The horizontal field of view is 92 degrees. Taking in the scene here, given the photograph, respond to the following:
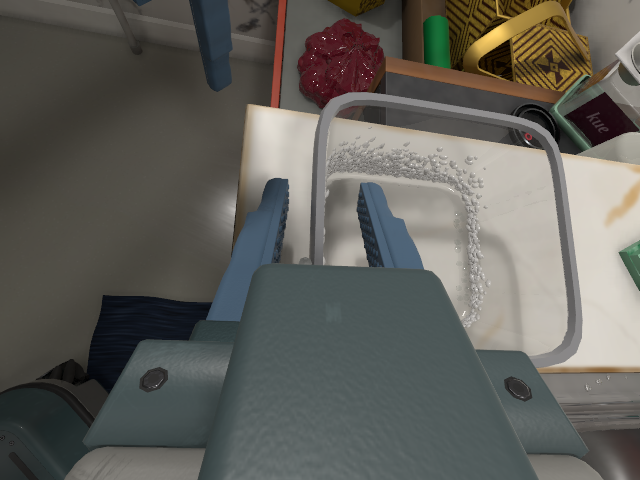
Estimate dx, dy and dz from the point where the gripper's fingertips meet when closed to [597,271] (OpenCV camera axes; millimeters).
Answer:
(208, 48, 68)

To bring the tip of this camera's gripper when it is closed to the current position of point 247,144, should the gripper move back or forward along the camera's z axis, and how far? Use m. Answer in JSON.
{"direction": "forward", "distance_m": 0.030}

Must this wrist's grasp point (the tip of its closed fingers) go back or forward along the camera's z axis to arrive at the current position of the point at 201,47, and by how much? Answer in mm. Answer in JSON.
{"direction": "forward", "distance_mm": 37}

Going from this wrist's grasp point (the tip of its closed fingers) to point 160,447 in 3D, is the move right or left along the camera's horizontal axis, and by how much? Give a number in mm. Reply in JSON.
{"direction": "left", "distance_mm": 27}

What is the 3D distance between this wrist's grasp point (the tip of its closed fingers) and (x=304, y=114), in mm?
75

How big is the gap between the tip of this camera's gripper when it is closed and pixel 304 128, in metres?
0.065

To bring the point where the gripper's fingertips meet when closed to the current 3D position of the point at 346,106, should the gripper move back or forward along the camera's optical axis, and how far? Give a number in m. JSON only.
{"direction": "back", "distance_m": 0.023}

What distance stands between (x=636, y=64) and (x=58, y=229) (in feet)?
4.049

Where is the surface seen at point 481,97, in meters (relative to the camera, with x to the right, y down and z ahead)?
(0.207, -0.183, 0.397)

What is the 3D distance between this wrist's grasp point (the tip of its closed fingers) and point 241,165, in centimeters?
6.2

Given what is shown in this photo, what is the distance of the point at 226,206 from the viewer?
98.4 cm

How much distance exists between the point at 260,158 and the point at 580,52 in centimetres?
63.5

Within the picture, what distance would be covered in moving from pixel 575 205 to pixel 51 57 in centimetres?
136.5

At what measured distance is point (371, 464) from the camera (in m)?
0.028

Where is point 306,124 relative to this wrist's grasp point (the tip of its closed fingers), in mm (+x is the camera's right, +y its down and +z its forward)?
(-11, -53, 41)

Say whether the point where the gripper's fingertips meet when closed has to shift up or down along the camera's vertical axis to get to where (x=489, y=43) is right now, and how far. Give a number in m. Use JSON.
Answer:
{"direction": "up", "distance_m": 0.261}

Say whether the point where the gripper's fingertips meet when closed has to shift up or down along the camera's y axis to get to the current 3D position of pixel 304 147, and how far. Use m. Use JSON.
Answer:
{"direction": "up", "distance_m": 0.037}

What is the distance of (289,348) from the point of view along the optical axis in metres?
0.037

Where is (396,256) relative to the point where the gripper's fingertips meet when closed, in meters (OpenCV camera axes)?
(0.025, 0.030, -0.059)

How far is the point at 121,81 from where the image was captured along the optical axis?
3.243 ft
